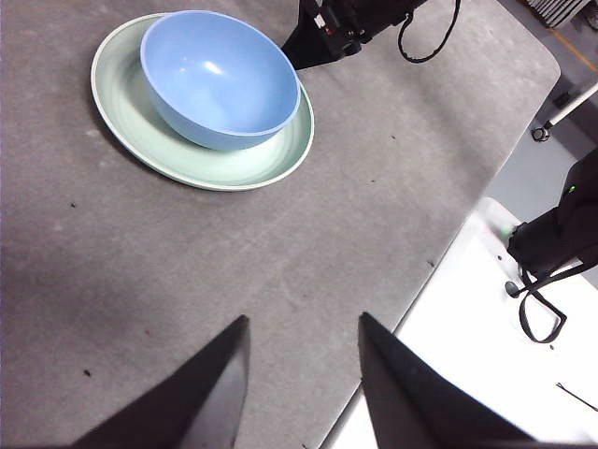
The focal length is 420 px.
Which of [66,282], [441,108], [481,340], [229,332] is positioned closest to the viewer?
[229,332]

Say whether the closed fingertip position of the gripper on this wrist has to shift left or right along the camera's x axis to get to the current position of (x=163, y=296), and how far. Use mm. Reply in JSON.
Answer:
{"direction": "left", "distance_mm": 105}

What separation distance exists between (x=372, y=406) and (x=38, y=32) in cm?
42.2

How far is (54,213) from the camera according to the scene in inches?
12.08

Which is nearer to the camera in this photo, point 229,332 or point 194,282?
point 229,332

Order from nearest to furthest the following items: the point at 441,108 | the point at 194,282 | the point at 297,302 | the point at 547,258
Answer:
the point at 194,282 → the point at 297,302 → the point at 547,258 → the point at 441,108

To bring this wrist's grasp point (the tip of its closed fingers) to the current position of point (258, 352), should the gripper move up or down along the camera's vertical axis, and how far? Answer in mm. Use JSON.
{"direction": "down", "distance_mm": 67}

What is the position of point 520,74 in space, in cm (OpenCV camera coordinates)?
(35.8, -25.1, 71.1)

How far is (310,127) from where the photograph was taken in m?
0.423

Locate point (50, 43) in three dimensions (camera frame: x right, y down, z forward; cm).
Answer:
(-22.2, -15.8, 37.0)

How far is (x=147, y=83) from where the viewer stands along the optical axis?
1.089 ft

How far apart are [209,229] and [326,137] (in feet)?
0.580

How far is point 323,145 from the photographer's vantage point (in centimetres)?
45.2

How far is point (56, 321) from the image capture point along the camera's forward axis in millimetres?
277

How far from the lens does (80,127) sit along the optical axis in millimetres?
346

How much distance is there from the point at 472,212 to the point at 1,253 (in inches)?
17.90

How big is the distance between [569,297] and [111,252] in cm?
49.3

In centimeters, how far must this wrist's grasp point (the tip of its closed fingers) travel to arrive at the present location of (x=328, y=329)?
24.1

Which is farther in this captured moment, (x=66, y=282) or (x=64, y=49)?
(x=64, y=49)

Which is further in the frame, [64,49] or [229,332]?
[64,49]

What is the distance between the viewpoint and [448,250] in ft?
1.495

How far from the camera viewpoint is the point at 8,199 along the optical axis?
298 mm

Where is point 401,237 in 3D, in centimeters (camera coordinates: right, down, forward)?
(9.8, 1.2, 43.7)

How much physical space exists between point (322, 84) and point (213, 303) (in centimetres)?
29.4

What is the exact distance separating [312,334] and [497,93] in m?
0.509

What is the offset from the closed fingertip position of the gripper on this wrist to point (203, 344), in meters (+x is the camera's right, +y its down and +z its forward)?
(-0.076, 0.057, 0.186)

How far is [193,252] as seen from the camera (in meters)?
0.338
